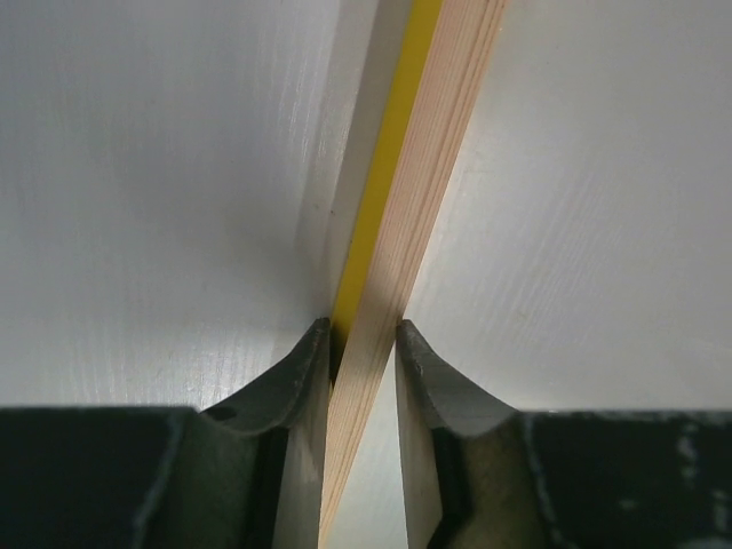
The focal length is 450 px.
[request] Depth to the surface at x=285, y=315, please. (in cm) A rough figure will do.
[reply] Around 14 centimeters.
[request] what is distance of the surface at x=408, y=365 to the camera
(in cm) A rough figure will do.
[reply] Maybe 11 centimeters.
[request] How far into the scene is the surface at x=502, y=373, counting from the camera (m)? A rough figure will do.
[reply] Somewhere near 0.18 meters.
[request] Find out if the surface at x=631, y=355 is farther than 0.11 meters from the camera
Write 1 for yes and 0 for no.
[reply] 1
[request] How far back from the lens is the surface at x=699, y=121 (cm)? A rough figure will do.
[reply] Approximately 14 centimeters.
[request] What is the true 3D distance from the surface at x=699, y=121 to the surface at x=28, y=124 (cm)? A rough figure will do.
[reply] Roughly 19 centimeters in a straight line.
